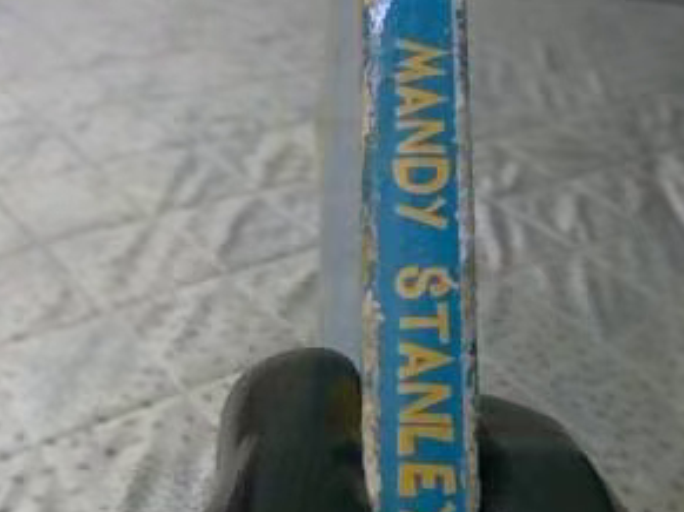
Depth-wise, how much farther is the spot at (144, 36) than the spot at (374, 125)?
A. 99 centimetres B. 156 centimetres
A

What is the distance between the camera and the spot at (170, 177)?
A. 38 centimetres B. 83 centimetres
B

Depth reading at the spot at (396, 170)?
A. 7 centimetres B. 12 centimetres
A

